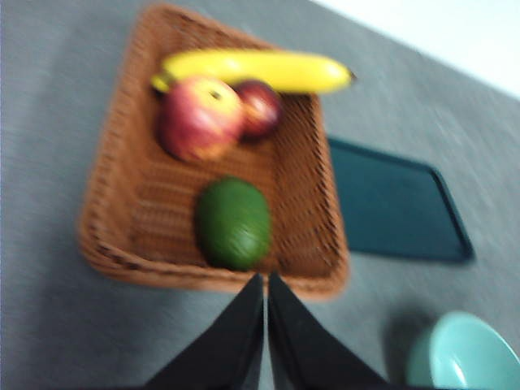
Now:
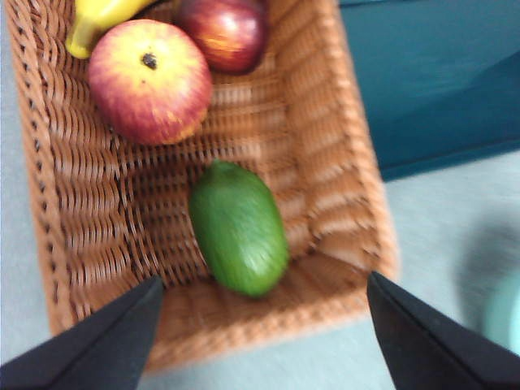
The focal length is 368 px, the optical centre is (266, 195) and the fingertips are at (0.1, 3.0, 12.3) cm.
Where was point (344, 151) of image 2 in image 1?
[318, 198]
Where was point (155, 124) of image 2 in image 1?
[203, 129]
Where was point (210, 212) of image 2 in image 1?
[224, 193]
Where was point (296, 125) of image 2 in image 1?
[281, 186]
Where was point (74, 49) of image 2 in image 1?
[157, 84]
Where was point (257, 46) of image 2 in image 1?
[273, 126]
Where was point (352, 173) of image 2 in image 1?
[321, 211]
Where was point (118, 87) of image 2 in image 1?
[191, 99]
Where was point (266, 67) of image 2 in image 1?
[267, 151]
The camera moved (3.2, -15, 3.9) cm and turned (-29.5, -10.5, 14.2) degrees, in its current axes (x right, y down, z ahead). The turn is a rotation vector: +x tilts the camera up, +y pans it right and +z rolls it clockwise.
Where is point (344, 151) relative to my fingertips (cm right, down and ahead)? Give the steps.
Match in image 1: (318, 198)
Lens distortion: small
Corrected for the turn = (318, 198) rotated by (29.5, 10.5, -14.2) degrees = (376, -39)
Disparity in y = -39 − 151 = -190 px
Pixels from centre = -39 − 195 = -234 px
Depth = (focal length × move down − pixels from centre × move ahead) / disparity = (368 × (-15) − (-234) × 3.9) / (-190) = (-5520 − (-912.6)) / (-190) = -4607.4 / (-190) = 24.2 cm
Right of the camera = (x − centre x) × depth / focal length = (344 − 266) × 24.2 / 368 = 5.1 cm
Down from the camera = (y − centre y) × depth / focal length = (151 − 195) × 24.2 / 368 = -2.9 cm
From the fingertips = (right, down, depth) − fingertips = (5.1, -2.9, 24.2) − (0.1, 3.0, 12.3) = (5.0, -5.9, 11.9) cm
Is that point where the fingertips would close? no
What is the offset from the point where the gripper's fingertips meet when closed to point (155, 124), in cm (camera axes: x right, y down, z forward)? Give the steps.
Match in image 1: (203, 129)
Lens distortion: small
Corrected for the turn = (203, 129) rotated by (29.5, 10.5, -14.2) degrees = (219, -88)
Disparity in y = -88 − 124 = -212 px
Pixels from centre = -88 − 195 = -283 px
Depth = (focal length × move down − pixels from centre × move ahead) / disparity = (368 × (-15) − (-283) × 3.9) / (-212) = (-5520 − (-1103.7)) / (-212) = -4416.3 / (-212) = 20.8 cm
Right of the camera = (x − centre x) × depth / focal length = (155 − 266) × 20.8 / 368 = -6.3 cm
Down from the camera = (y − centre y) × depth / focal length = (124 − 195) × 20.8 / 368 = -4.0 cm
From the fingertips = (right, down, depth) − fingertips = (-6.3, -4.0, 20.8) − (0.1, 3.0, 12.3) = (-6.4, -7.0, 8.5) cm
Is that point where the fingertips would close? no
